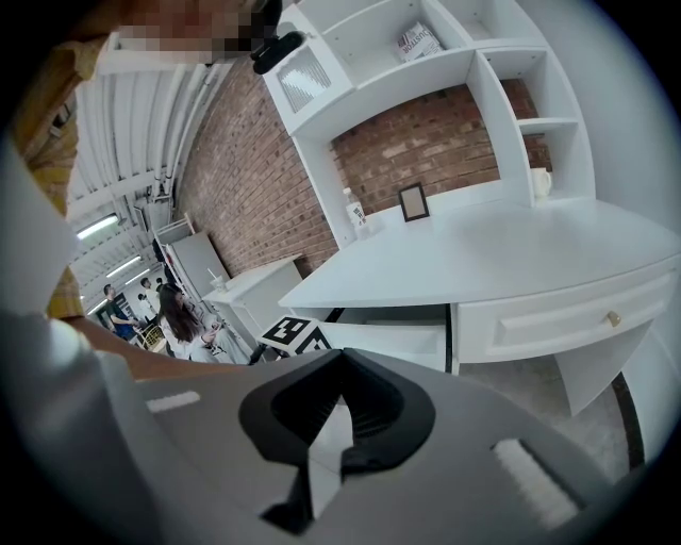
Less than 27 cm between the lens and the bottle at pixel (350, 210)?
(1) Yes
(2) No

2

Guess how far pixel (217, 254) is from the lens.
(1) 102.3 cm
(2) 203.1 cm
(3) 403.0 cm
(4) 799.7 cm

2

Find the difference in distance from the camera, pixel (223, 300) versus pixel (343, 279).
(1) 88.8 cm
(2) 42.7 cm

2

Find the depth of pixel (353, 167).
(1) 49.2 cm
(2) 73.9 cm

2

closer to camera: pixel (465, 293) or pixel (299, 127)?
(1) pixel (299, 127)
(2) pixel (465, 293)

2

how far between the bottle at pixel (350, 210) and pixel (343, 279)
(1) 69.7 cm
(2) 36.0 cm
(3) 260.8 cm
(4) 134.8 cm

2

